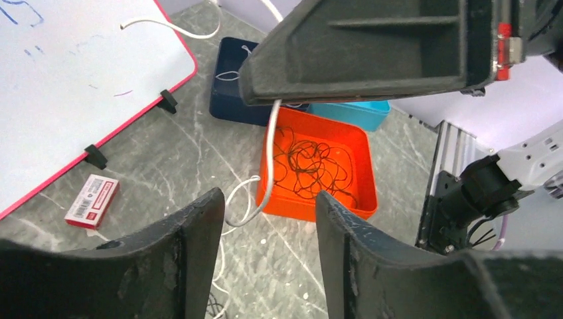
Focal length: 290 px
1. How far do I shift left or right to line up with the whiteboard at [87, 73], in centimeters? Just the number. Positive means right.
-27.3
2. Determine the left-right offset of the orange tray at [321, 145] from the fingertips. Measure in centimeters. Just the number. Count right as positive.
8.3
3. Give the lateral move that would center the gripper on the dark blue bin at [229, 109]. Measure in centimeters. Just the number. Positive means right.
-9.0
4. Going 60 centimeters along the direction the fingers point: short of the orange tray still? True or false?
False.
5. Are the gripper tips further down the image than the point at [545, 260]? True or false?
False.
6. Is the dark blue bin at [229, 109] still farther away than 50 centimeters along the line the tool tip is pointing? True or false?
False.
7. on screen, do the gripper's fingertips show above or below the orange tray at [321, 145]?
Below.
